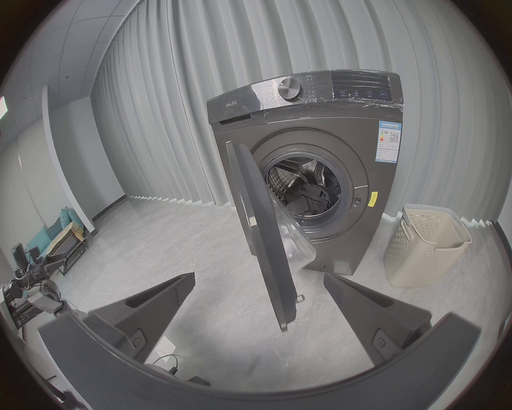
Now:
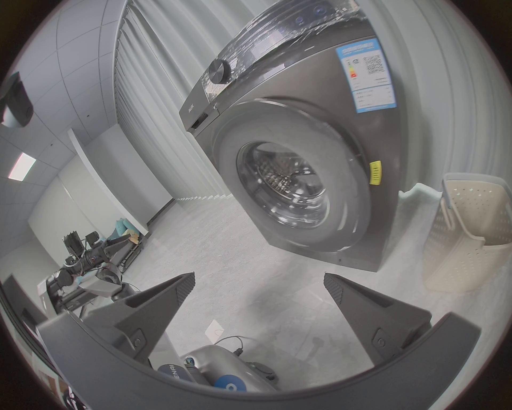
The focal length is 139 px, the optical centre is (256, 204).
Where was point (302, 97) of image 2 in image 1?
[345, 139]
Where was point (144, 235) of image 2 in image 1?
[90, 231]
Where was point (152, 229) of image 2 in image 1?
[98, 227]
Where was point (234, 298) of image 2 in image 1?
[218, 310]
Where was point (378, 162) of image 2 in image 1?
[376, 193]
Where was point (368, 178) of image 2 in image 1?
[367, 201]
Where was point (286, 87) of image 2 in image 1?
[338, 128]
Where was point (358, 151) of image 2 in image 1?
[367, 183]
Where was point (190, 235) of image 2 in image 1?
[150, 239]
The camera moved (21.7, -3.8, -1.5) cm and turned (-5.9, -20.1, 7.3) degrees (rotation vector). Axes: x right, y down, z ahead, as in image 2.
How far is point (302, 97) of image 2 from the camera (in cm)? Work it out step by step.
Match in image 1: (345, 139)
Lens distortion: too large to triangulate
Depth by eye ≈ 20.7 cm
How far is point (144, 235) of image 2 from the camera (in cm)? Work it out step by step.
Match in image 1: (90, 231)
Lens distortion: too large to triangulate
Depth by eye ≈ 240.5 cm
